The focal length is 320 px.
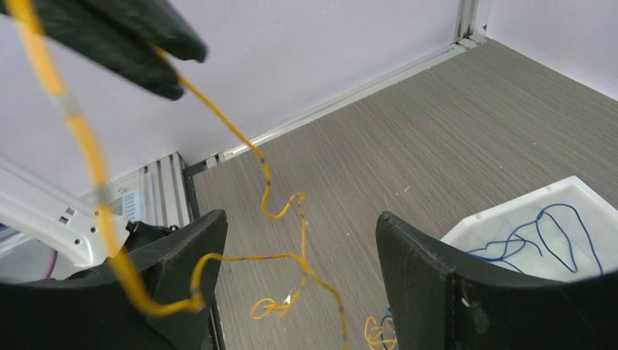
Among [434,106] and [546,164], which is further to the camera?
[434,106]

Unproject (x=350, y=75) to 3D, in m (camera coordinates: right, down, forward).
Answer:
(0.104, -0.240, 0.731)

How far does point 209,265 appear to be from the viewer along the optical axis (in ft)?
0.404

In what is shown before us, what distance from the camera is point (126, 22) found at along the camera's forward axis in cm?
5.7

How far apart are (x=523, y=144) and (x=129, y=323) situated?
0.584 meters

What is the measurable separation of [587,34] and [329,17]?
43.8 cm

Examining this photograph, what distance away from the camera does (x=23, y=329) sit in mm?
47

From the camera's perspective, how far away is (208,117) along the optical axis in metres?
0.670

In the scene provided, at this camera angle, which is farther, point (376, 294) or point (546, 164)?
point (546, 164)

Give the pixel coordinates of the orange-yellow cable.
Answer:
(91, 157)

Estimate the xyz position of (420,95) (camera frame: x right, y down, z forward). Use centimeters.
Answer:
(22.7, -16.4, 62.2)

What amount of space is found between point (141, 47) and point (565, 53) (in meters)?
0.738

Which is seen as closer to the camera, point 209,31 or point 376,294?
point 376,294

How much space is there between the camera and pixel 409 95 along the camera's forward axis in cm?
63.1

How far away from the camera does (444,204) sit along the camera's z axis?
0.467 meters

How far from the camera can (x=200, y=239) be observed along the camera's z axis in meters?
0.112

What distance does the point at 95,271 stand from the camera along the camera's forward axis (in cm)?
7.7

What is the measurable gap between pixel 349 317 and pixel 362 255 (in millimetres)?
86
